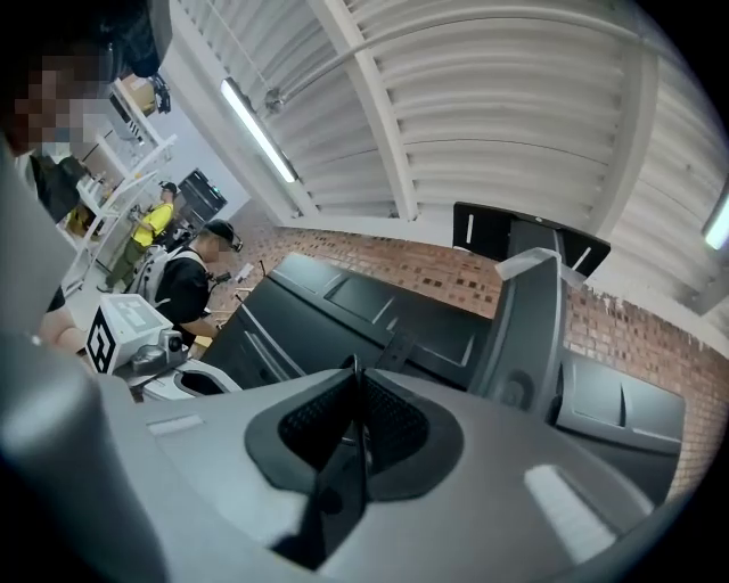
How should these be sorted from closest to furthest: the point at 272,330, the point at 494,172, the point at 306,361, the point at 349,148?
the point at 306,361 → the point at 272,330 → the point at 494,172 → the point at 349,148

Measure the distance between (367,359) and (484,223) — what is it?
0.918 ft

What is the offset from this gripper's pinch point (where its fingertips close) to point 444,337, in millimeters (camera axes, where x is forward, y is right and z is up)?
(134, 126, -22)

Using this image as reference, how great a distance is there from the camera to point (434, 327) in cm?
25.6

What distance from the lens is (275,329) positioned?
13.53 inches

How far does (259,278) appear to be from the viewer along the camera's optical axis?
5.667 feet

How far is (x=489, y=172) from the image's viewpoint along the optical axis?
32.91 inches

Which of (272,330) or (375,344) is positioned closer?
(375,344)

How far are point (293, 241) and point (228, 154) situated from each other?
1.386 metres

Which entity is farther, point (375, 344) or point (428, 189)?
point (428, 189)

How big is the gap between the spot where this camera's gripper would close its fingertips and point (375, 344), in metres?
0.165

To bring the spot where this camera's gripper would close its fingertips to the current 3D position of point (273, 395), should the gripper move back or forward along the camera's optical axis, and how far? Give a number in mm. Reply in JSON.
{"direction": "back", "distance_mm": 44}

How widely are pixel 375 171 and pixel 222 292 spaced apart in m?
2.350

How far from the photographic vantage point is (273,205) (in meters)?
2.057

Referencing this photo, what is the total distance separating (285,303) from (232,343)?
0.181 m

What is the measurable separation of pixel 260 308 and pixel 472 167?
53.81 inches

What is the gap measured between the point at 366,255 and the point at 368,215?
679 millimetres

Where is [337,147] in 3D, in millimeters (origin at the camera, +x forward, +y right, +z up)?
(1185, -231, 1171)

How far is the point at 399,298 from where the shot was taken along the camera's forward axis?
0.313 meters

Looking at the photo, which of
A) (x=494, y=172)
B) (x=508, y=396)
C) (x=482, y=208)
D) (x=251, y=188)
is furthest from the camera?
(x=251, y=188)

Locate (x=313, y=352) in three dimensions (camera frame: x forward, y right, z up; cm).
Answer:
(28.8, -9.2, -11.5)

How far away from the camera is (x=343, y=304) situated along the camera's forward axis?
336 millimetres

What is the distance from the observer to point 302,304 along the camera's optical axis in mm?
366

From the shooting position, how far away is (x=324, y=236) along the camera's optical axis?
1701mm

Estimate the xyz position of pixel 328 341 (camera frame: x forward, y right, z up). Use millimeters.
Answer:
(293, -65, -94)

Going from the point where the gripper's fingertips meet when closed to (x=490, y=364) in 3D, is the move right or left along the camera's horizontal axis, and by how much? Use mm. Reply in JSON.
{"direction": "right", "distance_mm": 111}

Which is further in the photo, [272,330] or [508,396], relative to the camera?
[272,330]
